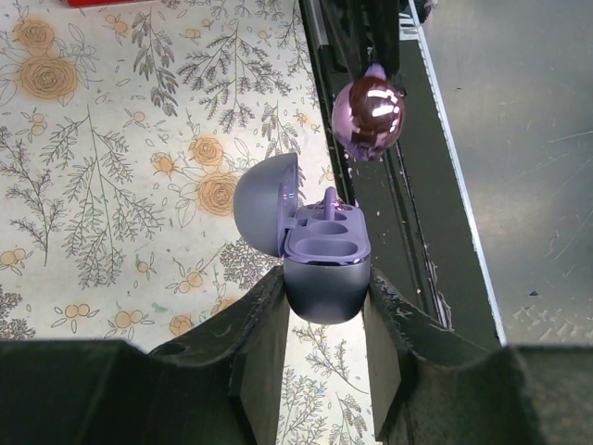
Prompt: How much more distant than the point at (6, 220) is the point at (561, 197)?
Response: The point at (561, 197) is 11.4 centimetres farther back.

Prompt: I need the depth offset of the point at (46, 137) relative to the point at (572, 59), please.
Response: I'd say -15.1 centimetres.

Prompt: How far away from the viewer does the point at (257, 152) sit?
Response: That's 37.6 centimetres.

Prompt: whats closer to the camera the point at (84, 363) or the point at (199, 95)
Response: Looks like the point at (84, 363).

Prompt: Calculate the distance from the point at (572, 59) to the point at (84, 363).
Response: Close to 63.8 centimetres.

